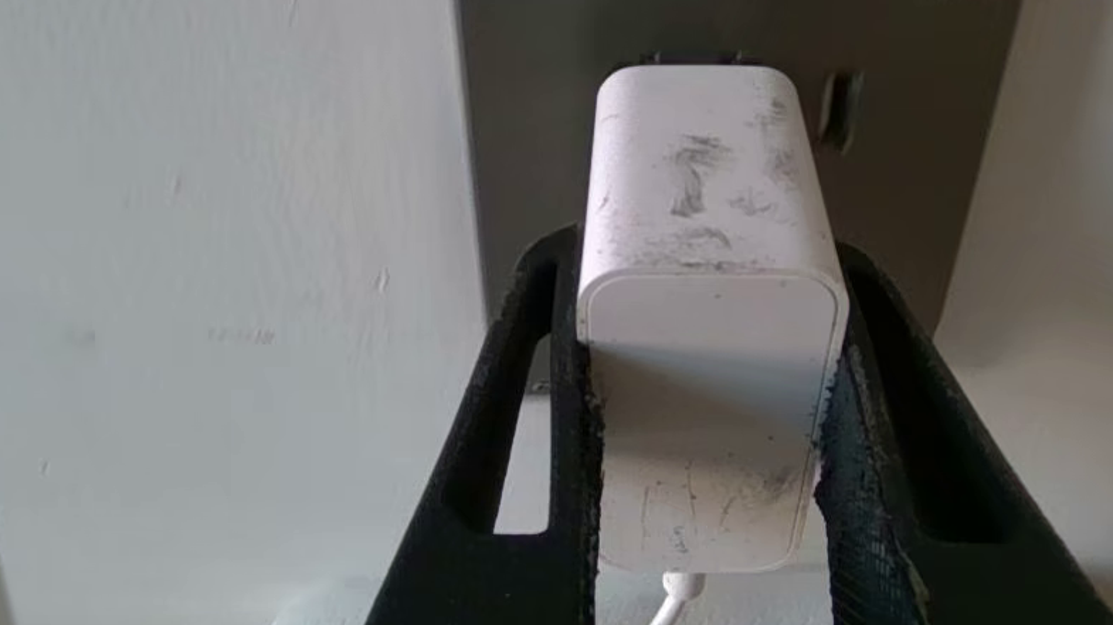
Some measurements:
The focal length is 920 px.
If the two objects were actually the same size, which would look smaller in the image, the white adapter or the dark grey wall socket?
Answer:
The dark grey wall socket
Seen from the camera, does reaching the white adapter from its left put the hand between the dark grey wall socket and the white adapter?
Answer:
No
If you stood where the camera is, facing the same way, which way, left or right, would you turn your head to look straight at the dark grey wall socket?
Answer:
Right
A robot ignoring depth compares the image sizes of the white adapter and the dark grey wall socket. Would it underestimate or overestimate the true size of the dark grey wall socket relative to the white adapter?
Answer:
Underestimate
